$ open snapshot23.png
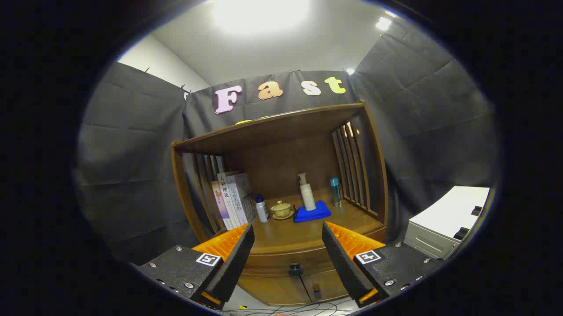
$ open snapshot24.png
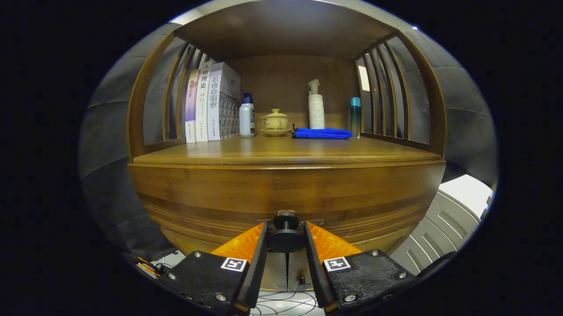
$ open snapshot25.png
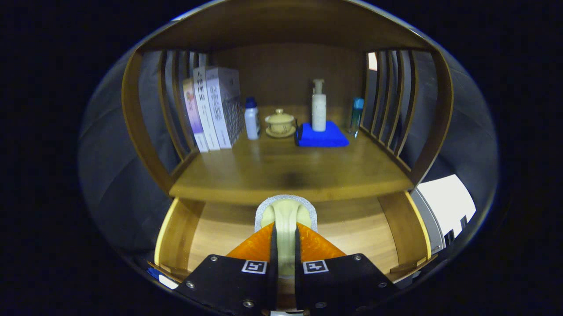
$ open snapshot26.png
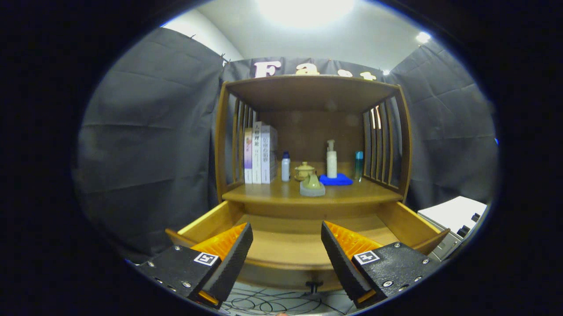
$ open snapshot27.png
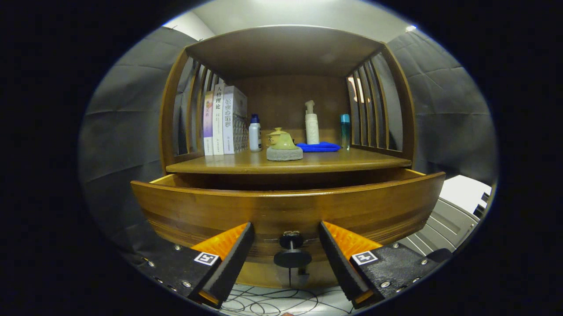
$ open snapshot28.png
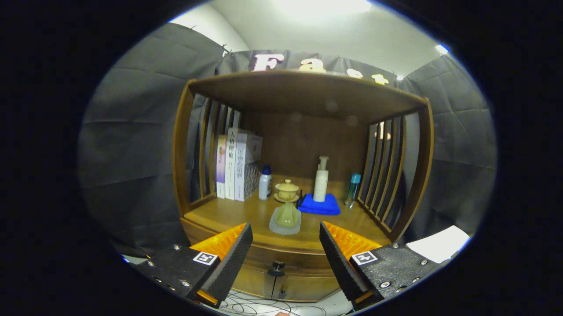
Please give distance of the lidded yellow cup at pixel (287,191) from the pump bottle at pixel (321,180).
approx. 12.5 cm
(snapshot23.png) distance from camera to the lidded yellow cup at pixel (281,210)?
approx. 53.1 cm
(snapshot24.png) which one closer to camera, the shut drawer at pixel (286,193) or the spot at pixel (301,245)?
the spot at pixel (301,245)
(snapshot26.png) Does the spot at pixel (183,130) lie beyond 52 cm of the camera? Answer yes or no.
yes
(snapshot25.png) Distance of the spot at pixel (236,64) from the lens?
approx. 33.9 cm
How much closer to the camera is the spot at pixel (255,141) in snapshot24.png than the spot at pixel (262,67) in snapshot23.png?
147.6 cm
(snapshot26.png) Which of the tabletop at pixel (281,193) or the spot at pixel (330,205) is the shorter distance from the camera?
the spot at pixel (330,205)
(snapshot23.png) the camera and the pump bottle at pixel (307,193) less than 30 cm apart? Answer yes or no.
no
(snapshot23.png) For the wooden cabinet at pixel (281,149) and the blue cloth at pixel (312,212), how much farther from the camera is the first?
approx. 13.3 cm
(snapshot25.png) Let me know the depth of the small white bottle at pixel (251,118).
approx. 35.3 cm
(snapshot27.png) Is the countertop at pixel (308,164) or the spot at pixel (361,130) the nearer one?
the countertop at pixel (308,164)
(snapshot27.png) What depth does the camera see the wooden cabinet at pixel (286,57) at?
approx. 34.8 cm
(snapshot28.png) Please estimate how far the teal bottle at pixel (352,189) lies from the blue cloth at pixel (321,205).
approx. 13.7 cm
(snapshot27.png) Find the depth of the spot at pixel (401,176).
approx. 22.9 cm
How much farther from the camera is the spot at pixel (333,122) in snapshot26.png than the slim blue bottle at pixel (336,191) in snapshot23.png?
9.0 cm
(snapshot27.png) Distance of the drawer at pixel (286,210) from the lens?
approx. 14.2 cm
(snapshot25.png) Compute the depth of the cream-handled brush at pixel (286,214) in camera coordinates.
approx. 14.0 cm
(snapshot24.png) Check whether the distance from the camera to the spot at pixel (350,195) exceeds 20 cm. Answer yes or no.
no
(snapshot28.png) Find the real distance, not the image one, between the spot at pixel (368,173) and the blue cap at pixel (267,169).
approx. 37.9 cm
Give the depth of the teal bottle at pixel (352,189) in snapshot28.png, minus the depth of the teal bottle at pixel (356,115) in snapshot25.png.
8.8 cm
